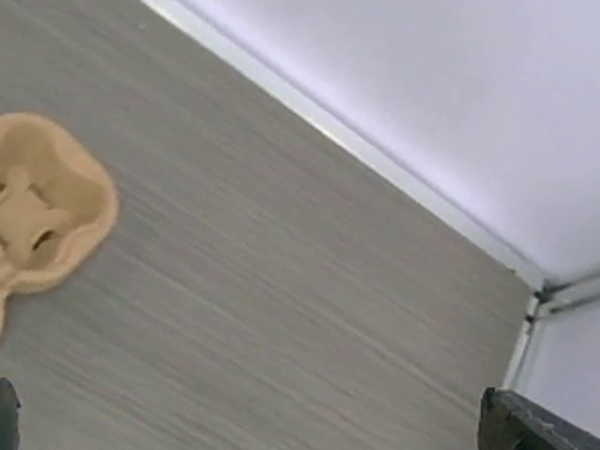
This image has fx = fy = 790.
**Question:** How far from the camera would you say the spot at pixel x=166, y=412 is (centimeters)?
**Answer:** approximately 57 cm

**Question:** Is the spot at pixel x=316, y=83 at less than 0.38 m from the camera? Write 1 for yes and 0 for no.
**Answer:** 0

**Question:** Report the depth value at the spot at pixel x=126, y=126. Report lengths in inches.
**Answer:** approximately 25 in

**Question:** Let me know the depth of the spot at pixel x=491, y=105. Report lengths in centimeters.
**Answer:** approximately 67 cm

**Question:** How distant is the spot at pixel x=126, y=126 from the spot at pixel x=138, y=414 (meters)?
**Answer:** approximately 0.23 m

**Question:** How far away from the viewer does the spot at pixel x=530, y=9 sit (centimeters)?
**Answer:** approximately 59 cm

